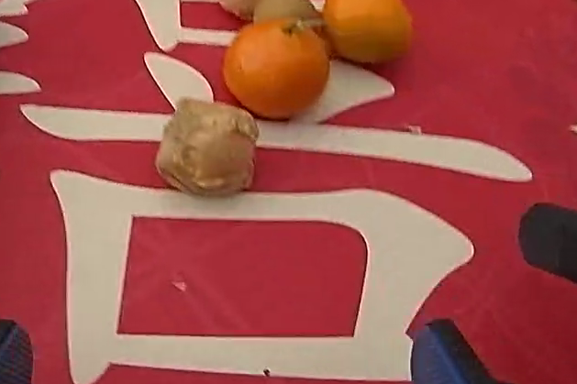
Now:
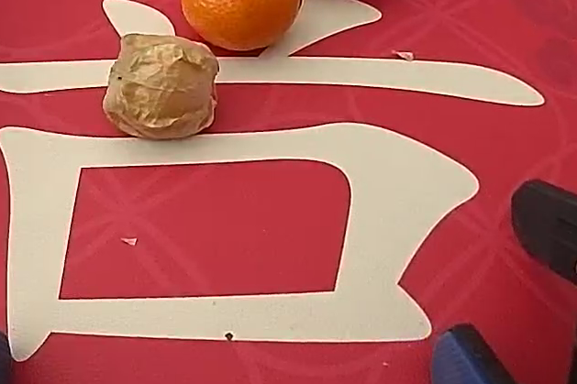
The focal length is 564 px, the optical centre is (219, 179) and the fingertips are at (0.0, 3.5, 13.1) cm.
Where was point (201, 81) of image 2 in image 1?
[246, 147]
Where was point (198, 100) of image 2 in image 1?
[242, 164]
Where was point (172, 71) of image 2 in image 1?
[225, 138]
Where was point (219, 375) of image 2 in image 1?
out of view
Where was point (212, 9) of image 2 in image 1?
[253, 79]
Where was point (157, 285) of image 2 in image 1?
[203, 325]
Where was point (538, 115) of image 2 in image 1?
[526, 188]
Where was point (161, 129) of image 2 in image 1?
[210, 188]
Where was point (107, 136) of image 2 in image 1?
[155, 187]
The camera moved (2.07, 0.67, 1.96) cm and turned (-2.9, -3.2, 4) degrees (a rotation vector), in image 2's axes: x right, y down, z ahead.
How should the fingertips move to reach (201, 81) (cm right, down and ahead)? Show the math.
In image 1: (246, 147)
Lens distortion: small
Corrected for the turn = (246, 147) rotated by (2.9, 3.2, -4) degrees = (275, 115)
Parallax in x = 275 - 201 = 74 px
Pixels from centre = 275 - 219 = 56 px
Depth = (focal length × move right - pixels from centre × move ahead) / parallax = (564 × 2.07 - 56 × 1.96) / 74 = (1167.48 - 109.76) / 74 = 1057.72 / 74 = 14.3 cm
Right of the camera = (x - centre x) × depth / focal length = (201 - 219) × 14.3 / 564 = -0.5 cm
Down from the camera = (y - centre y) × depth / focal length = (81 - 179) × 14.3 / 564 = -2.5 cm
Offset = (right, down, depth) - fingertips = (-0.5, -2.5, 14.3) - (0.0, 3.5, 13.1) = (-0.5, -6.0, 1.2) cm
Would the fingertips close on that exact spot? no
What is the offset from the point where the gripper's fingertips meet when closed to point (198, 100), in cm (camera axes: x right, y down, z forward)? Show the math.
In image 1: (242, 164)
Lens distortion: small
Corrected for the turn = (242, 164) rotated by (2.9, 3.2, -4) degrees = (272, 133)
Parallax in x = 272 - 198 = 74 px
Pixels from centre = 272 - 219 = 53 px
Depth = (focal length × move right - pixels from centre × move ahead) / parallax = (564 × 2.07 - 53 × 1.96) / 74 = (1167.48 - 103.88) / 74 = 1063.6 / 74 = 14.4 cm
Right of the camera = (x - centre x) × depth / focal length = (198 - 219) × 14.4 / 564 = -0.5 cm
Down from the camera = (y - centre y) × depth / focal length = (100 - 179) × 14.4 / 564 = -2.0 cm
Offset = (right, down, depth) - fingertips = (-0.5, -2.0, 14.4) - (0.0, 3.5, 13.1) = (-0.5, -5.5, 1.3) cm
Would the fingertips close on that exact spot? no
